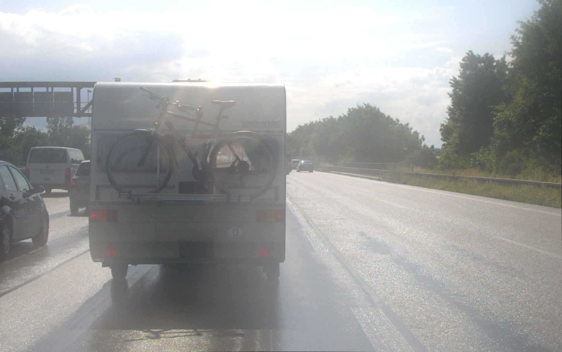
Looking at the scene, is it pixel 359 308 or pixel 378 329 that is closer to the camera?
pixel 378 329

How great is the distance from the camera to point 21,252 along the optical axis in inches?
625

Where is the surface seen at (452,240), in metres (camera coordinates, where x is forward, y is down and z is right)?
(18.89, 1.27, 3.27)

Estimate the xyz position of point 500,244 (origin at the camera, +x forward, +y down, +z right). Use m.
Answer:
(18.11, 1.29, 4.00)

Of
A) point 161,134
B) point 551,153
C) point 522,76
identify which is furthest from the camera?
point 522,76

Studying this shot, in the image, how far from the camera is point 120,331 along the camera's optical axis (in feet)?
28.8

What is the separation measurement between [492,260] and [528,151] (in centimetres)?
4016

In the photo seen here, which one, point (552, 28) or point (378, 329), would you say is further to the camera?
point (552, 28)

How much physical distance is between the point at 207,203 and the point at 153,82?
5.45 feet

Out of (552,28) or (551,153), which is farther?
(551,153)

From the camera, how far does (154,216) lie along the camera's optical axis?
1064 centimetres

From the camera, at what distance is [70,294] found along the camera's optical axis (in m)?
10.9

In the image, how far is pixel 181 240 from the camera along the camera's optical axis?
35.2ft

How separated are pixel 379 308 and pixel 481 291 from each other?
79.8 inches

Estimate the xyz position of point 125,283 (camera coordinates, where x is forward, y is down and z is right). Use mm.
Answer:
(12314, 1347, -1889)

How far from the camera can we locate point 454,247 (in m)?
17.5

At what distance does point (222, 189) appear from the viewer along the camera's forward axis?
10.6m

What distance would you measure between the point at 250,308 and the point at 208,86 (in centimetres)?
244

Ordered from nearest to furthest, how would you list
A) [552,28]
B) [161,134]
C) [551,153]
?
[161,134]
[552,28]
[551,153]

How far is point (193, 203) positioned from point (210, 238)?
2.15ft

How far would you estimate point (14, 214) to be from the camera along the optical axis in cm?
1449

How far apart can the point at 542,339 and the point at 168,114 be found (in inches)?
173

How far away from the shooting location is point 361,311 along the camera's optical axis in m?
10.0
